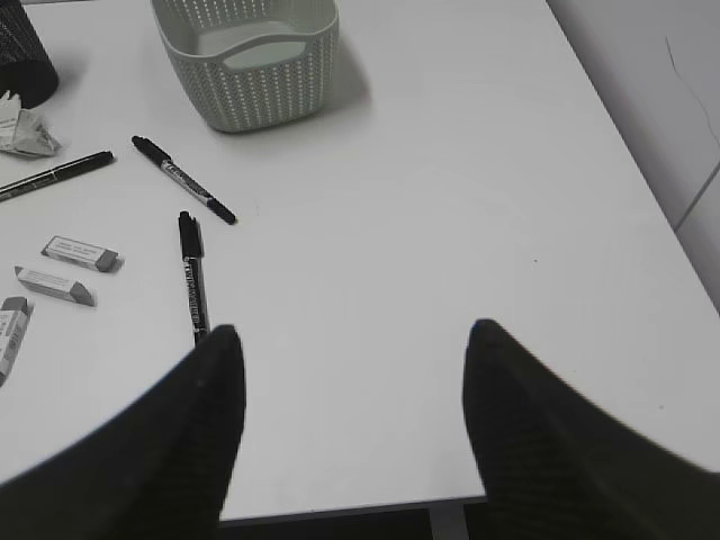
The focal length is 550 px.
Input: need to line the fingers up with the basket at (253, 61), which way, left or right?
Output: left
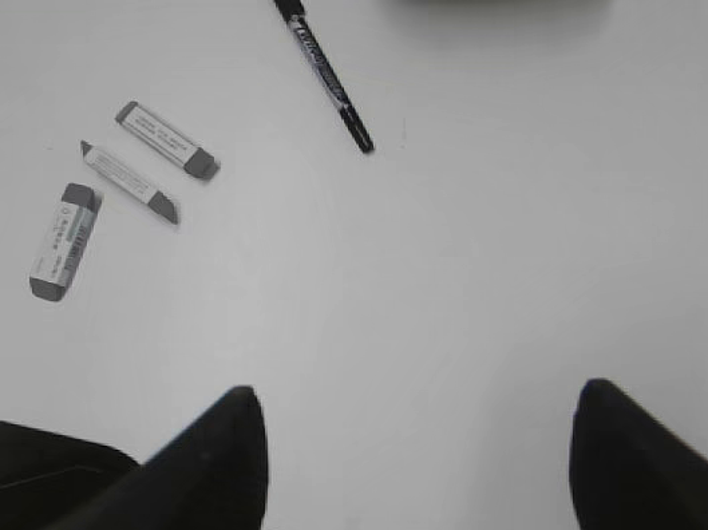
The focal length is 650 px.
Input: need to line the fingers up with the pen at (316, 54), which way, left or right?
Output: left
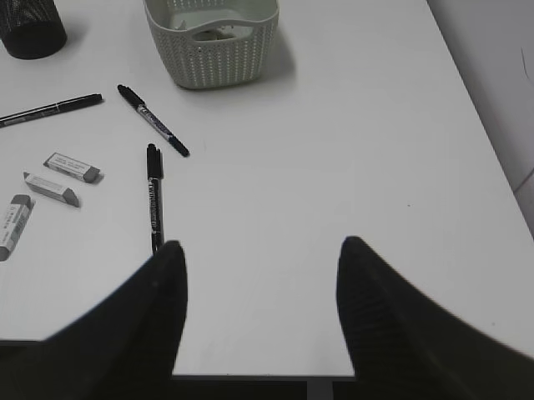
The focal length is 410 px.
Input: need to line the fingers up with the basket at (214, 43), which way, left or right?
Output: left
